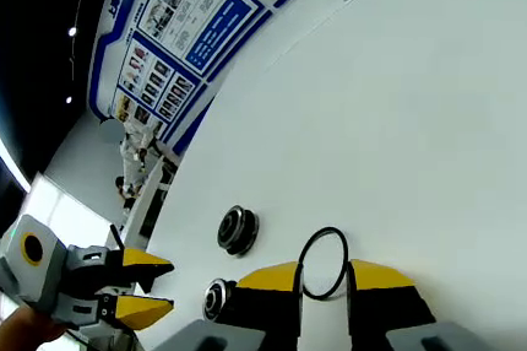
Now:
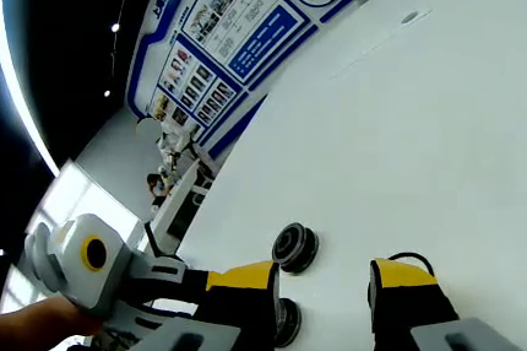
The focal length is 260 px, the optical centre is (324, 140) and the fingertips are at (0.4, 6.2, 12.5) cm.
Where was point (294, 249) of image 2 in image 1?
[235, 231]
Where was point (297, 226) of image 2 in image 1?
[237, 208]
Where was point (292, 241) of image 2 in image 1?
[232, 223]
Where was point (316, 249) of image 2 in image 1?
[257, 229]
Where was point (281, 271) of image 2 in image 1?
[226, 255]
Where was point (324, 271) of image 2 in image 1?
[266, 251]
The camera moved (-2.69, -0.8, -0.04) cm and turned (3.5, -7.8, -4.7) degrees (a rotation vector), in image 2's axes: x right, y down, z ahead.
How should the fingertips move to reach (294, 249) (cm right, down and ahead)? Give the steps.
Same point in image 1: (235, 231)
Lens distortion: too large to triangulate
Depth by eye ≈ 19.6 cm
Right of the camera ≈ -2.4 cm
Down from the camera ≈ 8.8 cm
From the fingertips = (right, down, depth) - fingertips = (-2.4, 8.8, 19.6) - (0.4, 6.2, 12.5) = (-2.8, 2.6, 7.1) cm
Would closing now pinch that exact spot? no
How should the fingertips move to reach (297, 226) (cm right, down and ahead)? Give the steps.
Same point in image 1: (237, 208)
Lens distortion: too large to triangulate
Depth by eye ≈ 21.7 cm
Right of the camera ≈ -2.4 cm
Down from the camera ≈ 7.5 cm
From the fingertips = (right, down, depth) - fingertips = (-2.4, 7.5, 21.7) - (0.4, 6.2, 12.5) = (-2.8, 1.3, 9.2) cm
Would closing now pinch that exact spot? no
